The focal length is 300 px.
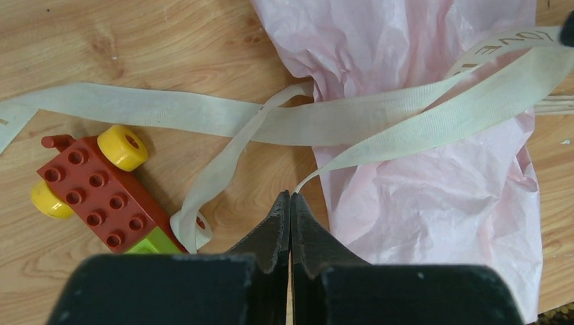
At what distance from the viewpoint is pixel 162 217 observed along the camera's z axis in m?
0.189

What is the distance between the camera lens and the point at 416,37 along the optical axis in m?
0.146

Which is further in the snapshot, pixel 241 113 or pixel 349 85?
pixel 241 113

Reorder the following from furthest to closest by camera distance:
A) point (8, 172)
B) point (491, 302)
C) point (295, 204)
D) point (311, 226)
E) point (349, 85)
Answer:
point (8, 172)
point (349, 85)
point (295, 204)
point (311, 226)
point (491, 302)

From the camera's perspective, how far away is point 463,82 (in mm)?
144

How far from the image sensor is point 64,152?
0.545ft

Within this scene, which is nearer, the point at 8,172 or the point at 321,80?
the point at 321,80

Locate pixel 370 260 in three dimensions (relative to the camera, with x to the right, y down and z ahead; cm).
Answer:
(5.2, 6.1, 18.7)

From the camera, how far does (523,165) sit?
166 millimetres

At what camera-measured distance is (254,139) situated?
0.203 m

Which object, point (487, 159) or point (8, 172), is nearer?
point (487, 159)

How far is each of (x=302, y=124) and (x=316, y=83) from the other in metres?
0.027

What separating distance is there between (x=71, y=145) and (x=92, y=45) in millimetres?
63

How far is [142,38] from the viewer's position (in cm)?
18.8

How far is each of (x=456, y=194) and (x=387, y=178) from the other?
0.130 ft

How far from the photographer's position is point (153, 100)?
0.192m

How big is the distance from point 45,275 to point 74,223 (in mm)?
42

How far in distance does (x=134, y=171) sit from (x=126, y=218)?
0.119ft

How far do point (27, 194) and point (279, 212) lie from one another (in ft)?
0.599

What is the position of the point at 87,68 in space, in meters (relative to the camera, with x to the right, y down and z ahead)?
(-0.123, -0.058, 0.188)

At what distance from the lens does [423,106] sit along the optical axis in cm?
14.4

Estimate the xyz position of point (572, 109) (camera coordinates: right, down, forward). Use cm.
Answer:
(21.5, -4.0, 22.1)

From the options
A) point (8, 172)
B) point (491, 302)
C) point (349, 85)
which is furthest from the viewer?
point (8, 172)
